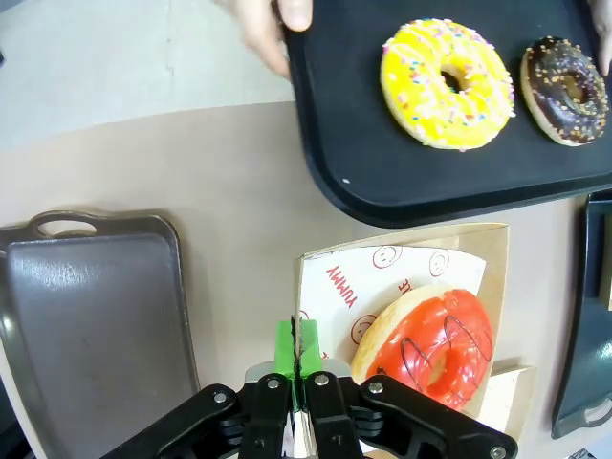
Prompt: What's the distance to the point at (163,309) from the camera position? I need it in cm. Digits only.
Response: 33.9

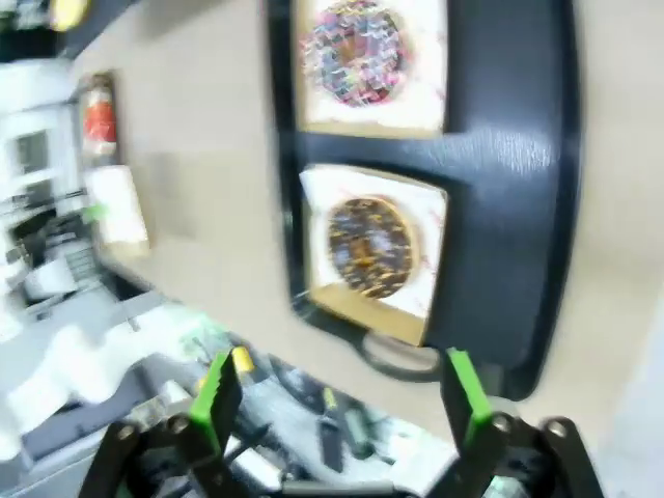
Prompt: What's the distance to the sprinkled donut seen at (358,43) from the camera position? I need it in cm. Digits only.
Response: 26.3

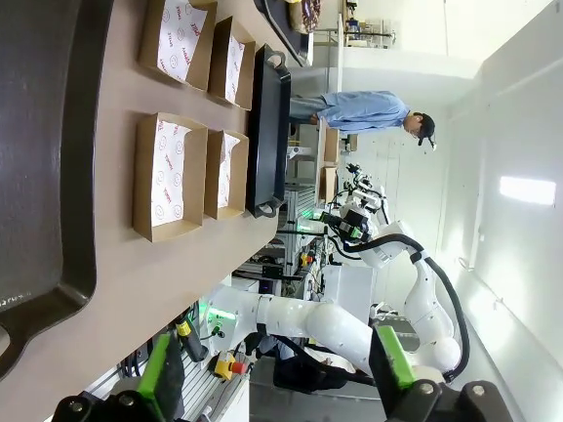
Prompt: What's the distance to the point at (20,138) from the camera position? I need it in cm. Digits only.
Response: 21.2

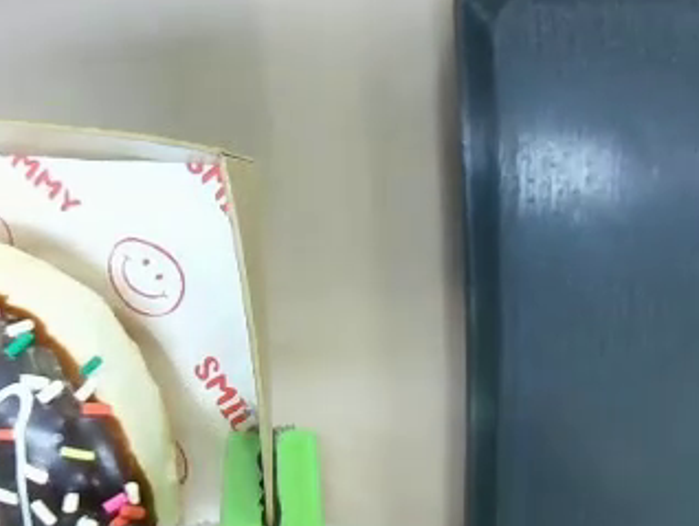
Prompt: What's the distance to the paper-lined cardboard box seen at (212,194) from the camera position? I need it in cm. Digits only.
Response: 14.4

